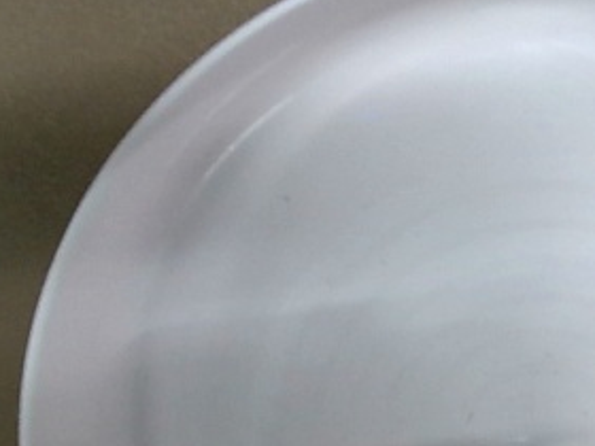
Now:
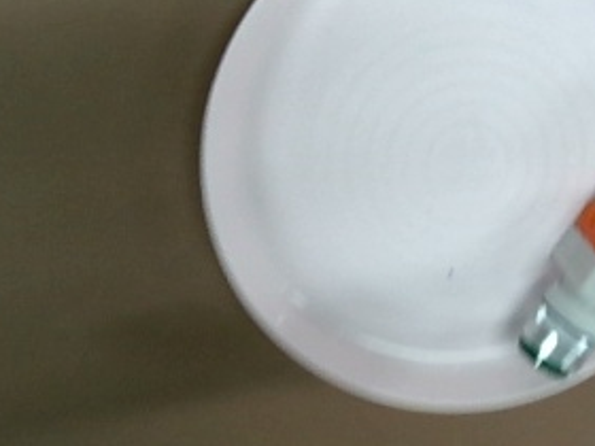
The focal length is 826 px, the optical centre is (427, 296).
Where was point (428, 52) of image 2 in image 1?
[468, 234]
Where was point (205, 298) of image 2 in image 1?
out of view
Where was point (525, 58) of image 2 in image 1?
out of view
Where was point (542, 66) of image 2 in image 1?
out of view
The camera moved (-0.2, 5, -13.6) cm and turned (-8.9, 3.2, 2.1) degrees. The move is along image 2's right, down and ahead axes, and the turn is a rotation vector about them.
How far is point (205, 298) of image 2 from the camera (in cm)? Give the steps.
Same point in image 1: out of view, so can't triangulate
Depth by eye: about 31.1 cm
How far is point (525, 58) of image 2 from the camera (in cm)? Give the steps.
Same point in image 1: out of view, so can't triangulate
Depth by eye: about 28.5 cm
